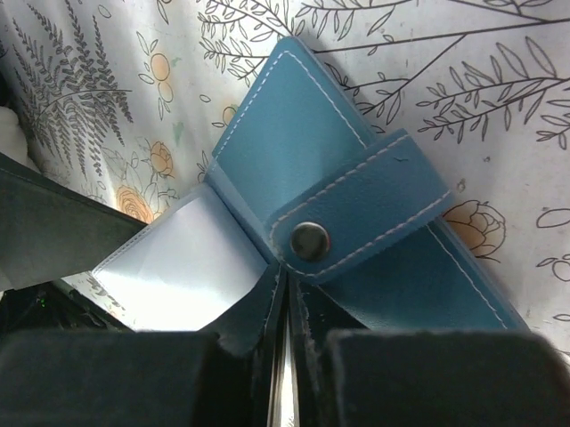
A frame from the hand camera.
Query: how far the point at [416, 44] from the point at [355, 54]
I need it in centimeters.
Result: 1.7
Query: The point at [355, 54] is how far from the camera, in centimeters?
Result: 10.5
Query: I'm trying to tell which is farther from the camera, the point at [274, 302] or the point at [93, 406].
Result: point at [274, 302]
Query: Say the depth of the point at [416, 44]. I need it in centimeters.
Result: 9.5
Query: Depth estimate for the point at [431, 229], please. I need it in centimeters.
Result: 10.2
